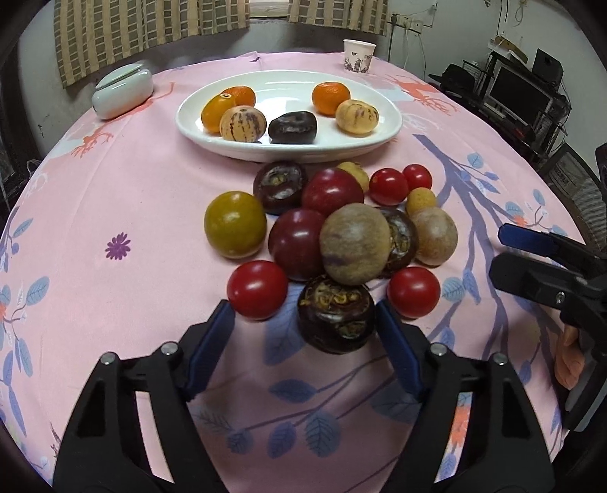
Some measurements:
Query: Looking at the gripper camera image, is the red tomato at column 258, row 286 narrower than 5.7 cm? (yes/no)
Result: yes
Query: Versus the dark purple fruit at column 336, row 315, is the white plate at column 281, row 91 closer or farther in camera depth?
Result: farther
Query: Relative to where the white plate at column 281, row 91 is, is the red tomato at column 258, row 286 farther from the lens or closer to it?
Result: closer
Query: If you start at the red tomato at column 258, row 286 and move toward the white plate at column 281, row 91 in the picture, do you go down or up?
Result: up
